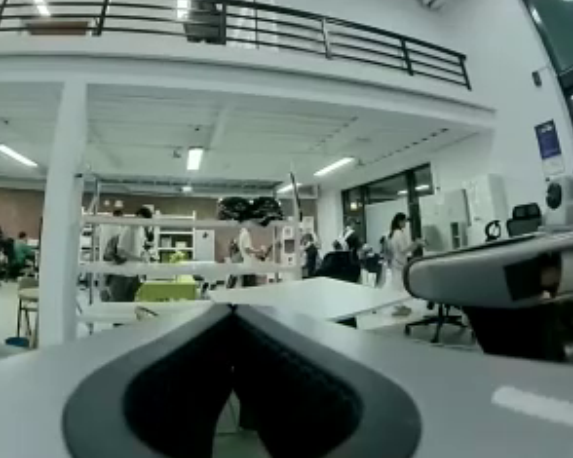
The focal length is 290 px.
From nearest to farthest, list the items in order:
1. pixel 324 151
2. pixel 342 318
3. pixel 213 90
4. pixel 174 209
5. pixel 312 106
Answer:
pixel 342 318, pixel 213 90, pixel 312 106, pixel 324 151, pixel 174 209

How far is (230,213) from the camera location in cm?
257.5

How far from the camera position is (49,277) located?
72.54 inches

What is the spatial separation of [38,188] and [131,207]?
7.292ft

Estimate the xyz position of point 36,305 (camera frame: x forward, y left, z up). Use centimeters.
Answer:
(257.4, 265.9, -97.7)

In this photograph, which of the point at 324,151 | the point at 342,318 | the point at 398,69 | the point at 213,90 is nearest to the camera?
the point at 342,318

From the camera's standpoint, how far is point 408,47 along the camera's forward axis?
3659mm

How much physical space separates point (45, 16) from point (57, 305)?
2927 mm

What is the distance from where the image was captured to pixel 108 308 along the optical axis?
2.443m

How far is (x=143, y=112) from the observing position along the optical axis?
3.099 meters

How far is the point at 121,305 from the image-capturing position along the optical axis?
103.71 inches

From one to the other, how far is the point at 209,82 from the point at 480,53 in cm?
422.0

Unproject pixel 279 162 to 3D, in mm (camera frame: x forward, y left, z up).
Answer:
(5546, 113, 1255)

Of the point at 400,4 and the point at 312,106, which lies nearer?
the point at 312,106

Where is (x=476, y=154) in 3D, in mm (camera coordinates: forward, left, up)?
(4218, -2966, 1014)

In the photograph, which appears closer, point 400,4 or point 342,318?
point 342,318

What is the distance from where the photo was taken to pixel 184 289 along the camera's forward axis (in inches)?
125.93

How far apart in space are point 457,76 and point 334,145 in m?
2.248

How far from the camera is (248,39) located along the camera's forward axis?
8.815 feet

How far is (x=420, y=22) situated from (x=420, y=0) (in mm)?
540

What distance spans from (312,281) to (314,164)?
4493 millimetres

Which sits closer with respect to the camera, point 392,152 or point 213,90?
point 213,90

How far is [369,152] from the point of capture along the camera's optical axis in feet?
17.874
